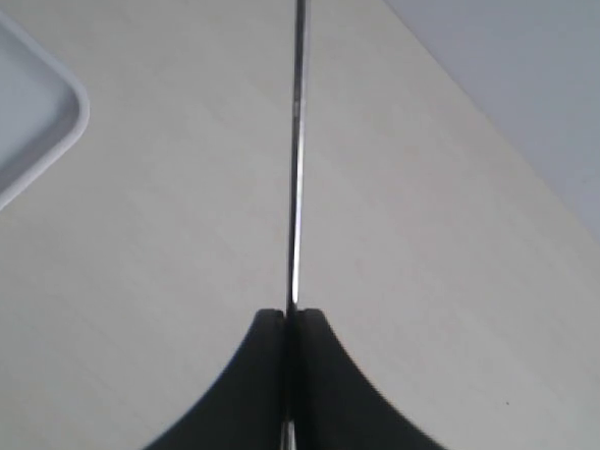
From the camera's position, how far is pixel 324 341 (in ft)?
0.327

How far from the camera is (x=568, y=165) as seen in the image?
466mm

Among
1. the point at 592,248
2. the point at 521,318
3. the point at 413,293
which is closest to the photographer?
the point at 413,293

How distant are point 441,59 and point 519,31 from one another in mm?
76

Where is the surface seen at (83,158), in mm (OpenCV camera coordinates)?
(-136, -42, 312)

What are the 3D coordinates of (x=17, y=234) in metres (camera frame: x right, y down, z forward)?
(-0.163, 0.006, 0.289)

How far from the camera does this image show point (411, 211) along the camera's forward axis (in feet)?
1.372

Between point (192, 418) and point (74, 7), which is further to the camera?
point (74, 7)

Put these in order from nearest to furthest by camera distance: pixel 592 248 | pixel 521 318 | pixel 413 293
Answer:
pixel 413 293 → pixel 521 318 → pixel 592 248

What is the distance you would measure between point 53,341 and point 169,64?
197 millimetres

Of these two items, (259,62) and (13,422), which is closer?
(13,422)

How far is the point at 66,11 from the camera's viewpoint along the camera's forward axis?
0.325 metres

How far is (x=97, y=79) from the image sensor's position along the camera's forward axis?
1.068ft

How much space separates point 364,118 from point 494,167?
0.142m

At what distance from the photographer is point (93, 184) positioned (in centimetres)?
31.2

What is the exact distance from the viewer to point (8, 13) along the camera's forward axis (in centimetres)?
30.8

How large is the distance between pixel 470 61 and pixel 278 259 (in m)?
0.252

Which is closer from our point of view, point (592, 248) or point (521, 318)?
point (521, 318)

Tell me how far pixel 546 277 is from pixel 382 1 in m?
0.292

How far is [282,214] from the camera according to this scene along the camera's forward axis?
14.45 inches

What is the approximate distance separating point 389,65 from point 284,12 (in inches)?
4.08

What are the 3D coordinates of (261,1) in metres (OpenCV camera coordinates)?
(-0.031, -0.179, 0.396)

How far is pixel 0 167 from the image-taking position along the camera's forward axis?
11.40 inches
